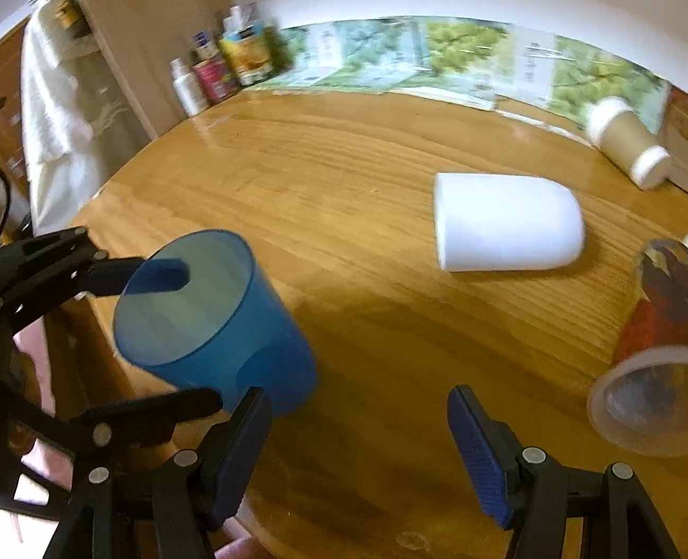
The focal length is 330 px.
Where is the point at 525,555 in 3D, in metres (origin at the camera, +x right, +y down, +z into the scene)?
(0.033, 0.051, 0.037)

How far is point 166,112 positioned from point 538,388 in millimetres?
741

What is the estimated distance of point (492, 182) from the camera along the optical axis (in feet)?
0.576

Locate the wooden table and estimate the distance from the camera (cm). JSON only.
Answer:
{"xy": [356, 171], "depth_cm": 30.0}

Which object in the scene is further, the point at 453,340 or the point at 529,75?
the point at 529,75

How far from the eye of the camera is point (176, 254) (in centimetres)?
12.6

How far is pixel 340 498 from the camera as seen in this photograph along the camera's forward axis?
0.473 ft

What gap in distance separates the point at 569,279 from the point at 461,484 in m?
0.153

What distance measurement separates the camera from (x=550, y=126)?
0.977 ft

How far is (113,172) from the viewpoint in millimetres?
577

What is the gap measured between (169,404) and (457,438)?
100 millimetres

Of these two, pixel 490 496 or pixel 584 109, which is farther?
pixel 584 109

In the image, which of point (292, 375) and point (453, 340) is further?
point (453, 340)

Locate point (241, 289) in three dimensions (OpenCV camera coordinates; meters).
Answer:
(-0.034, 0.003, 0.106)

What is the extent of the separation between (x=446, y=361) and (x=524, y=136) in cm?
27.1

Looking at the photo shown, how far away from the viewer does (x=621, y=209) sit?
0.211 meters

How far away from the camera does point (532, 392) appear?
0.153 m

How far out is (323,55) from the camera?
525 millimetres
